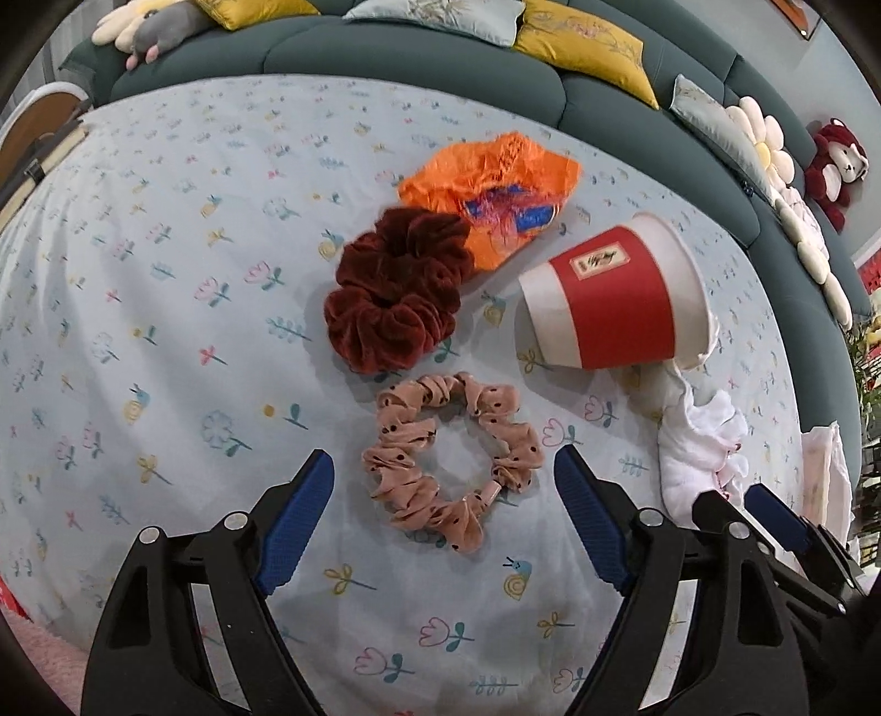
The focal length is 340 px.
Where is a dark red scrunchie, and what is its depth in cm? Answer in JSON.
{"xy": [402, 274], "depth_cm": 15.2}
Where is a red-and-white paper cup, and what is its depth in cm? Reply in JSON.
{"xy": [625, 297], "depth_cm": 13.6}
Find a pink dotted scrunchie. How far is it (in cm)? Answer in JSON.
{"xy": [411, 493], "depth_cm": 11.6}
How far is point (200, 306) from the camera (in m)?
0.143
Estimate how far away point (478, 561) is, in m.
0.126
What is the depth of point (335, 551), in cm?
11.6
